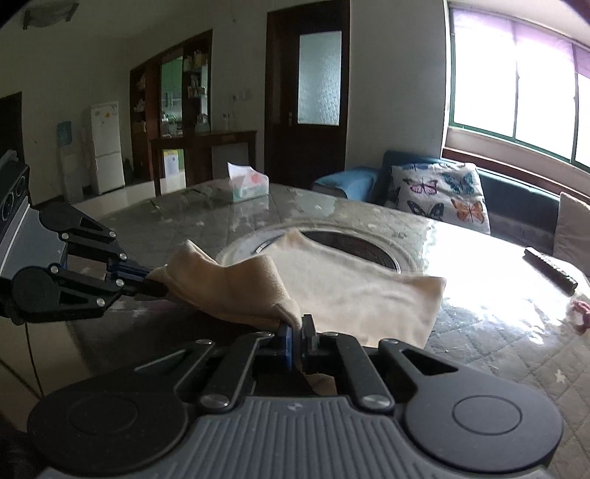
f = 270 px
What's the camera depth reading for pixel x=93, y=175 in centimetres? Round it.
329 centimeters
What's the camera depth reading for pixel x=195, y=139 in centimetres? Round it.
225 centimeters
What's the camera depth reading for pixel x=260, y=201 in centimetres? Round it.
70 centimeters
What's the camera depth reading for pixel x=345, y=342 in centimetres? Round it.
9 centimeters
